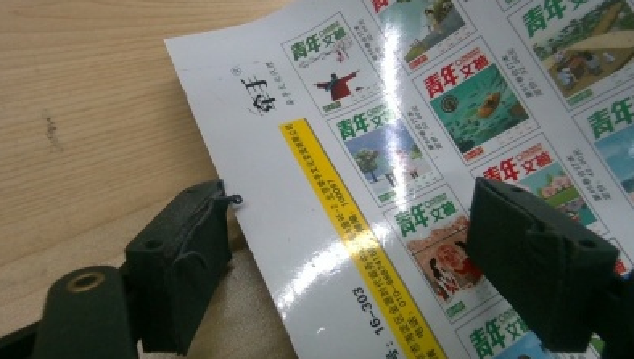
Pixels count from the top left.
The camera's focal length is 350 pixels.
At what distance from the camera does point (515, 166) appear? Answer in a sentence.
The camera's distance to point (515, 166) comes out to 12.1cm.
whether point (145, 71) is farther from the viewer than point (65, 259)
Yes.
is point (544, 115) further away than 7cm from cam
Yes.
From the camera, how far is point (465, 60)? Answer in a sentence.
In camera coordinates, point (465, 60) has a depth of 13.2cm.
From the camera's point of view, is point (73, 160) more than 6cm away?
Yes.
